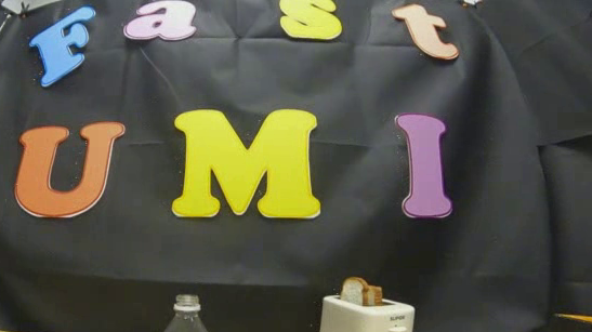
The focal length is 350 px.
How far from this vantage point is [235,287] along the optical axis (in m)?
0.684

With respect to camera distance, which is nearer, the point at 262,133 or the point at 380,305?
the point at 380,305

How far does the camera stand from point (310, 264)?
2.416 feet

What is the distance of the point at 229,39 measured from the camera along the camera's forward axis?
3.141 feet

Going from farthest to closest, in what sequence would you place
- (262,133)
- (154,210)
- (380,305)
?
1. (262,133)
2. (154,210)
3. (380,305)

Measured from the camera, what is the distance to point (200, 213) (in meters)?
0.736

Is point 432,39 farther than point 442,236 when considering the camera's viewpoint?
Yes

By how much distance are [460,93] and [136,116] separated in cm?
93.3

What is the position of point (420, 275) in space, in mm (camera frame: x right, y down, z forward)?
(332, 286, 809)

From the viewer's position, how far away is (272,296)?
27.46 inches

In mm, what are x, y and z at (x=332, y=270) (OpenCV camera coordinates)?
(90, 259, 744)

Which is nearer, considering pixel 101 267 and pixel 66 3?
pixel 101 267

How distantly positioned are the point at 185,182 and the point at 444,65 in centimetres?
89.6

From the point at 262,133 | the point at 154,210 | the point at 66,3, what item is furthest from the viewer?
the point at 66,3

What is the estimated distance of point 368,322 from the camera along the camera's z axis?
20.34 inches

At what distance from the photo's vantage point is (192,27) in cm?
97.4

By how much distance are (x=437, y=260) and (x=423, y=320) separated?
6.91 inches

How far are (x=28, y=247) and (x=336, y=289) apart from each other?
749mm

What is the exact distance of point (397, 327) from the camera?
518 millimetres

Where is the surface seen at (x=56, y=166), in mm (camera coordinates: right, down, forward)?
(-591, -32, 727)

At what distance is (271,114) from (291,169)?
0.170 m

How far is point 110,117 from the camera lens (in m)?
0.817

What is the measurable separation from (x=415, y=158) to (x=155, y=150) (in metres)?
0.654
